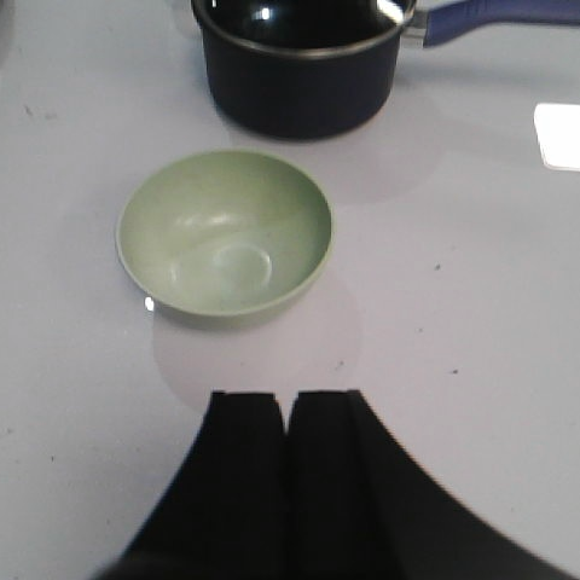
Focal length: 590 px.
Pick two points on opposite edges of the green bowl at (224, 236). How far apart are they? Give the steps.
Real span ≈ 13.5 cm
Edges: (116, 234), (331, 234)
Span in the image = 331 - 116 = 215 px
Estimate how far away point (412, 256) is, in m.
0.423
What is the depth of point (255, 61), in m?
0.427
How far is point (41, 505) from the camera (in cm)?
32.7
